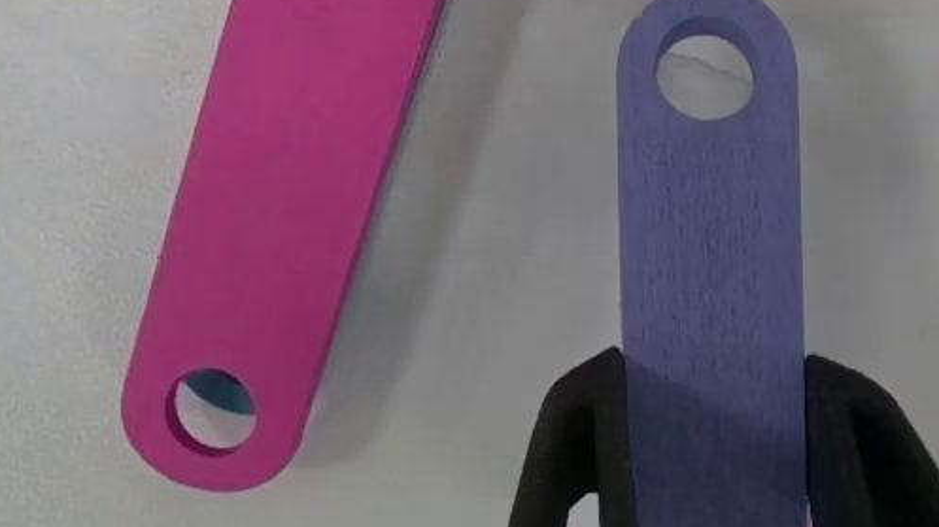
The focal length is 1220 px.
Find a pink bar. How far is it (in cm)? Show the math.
Location: (303, 116)
Edge pixels: (207, 84), (396, 145)
Size in pixels = √((396 - 207)² + (145 - 84)²) = 199 px
True size ≈ 2.0 cm
Distance = focal length × true size / size in pixels = 1220 × 2.0 / 199 = 12.3 cm
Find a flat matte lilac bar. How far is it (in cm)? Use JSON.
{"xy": [709, 269], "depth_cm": 12.0}
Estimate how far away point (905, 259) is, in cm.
14.6
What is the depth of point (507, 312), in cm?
14.4
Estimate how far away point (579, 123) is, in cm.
14.0
